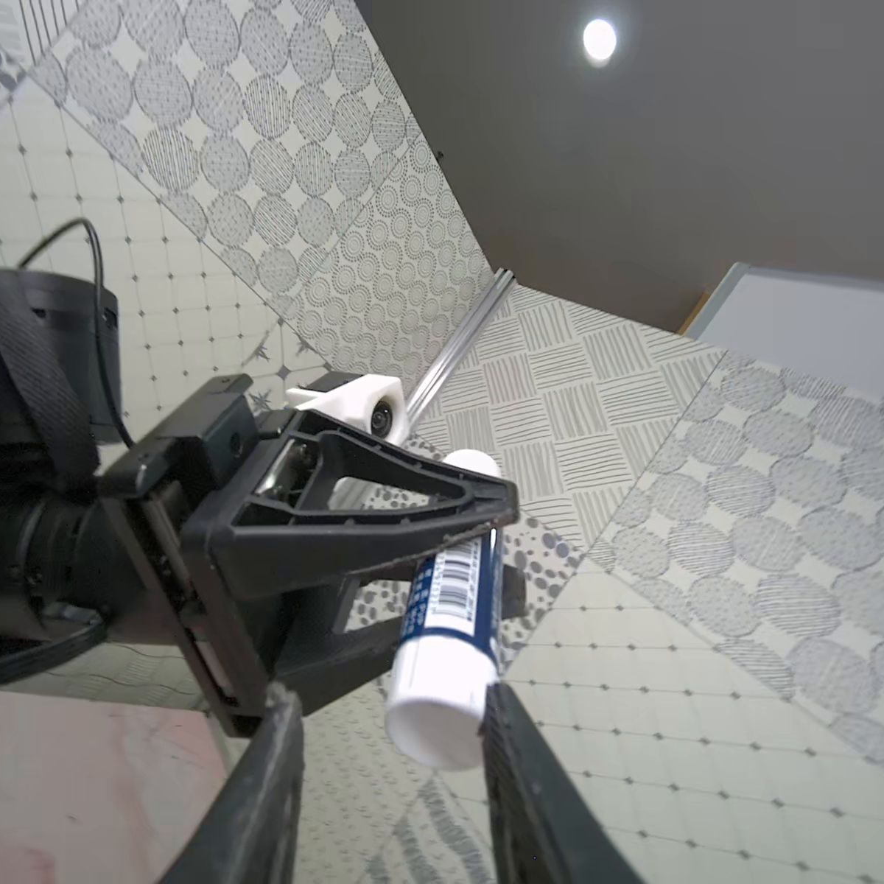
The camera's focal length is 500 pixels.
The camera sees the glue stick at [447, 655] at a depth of 10.5 cm.
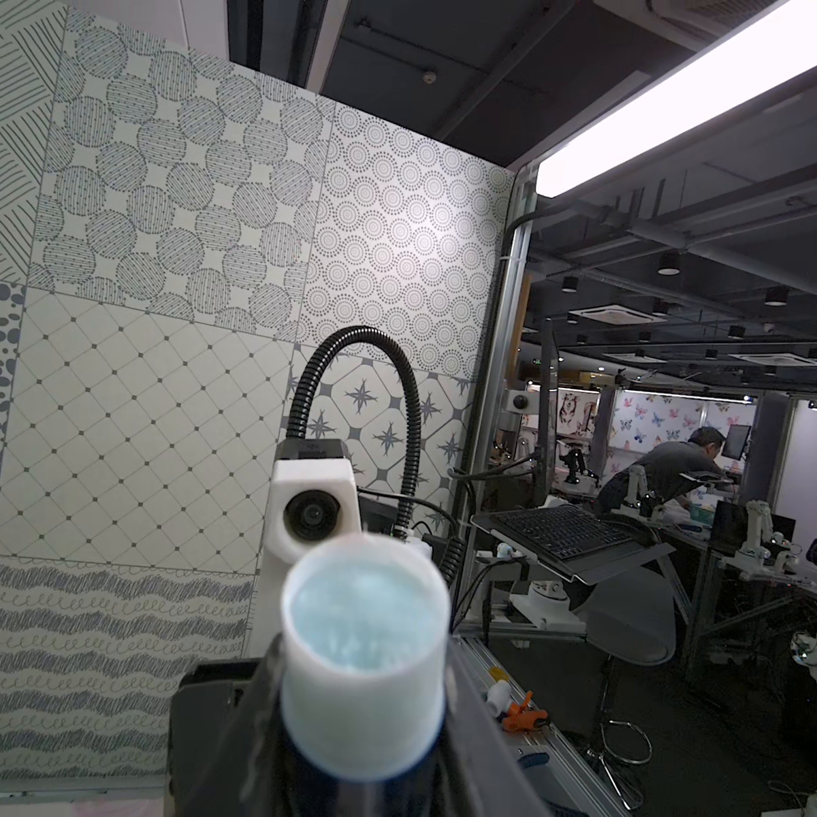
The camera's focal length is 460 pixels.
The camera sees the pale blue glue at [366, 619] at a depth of 6.3 cm.
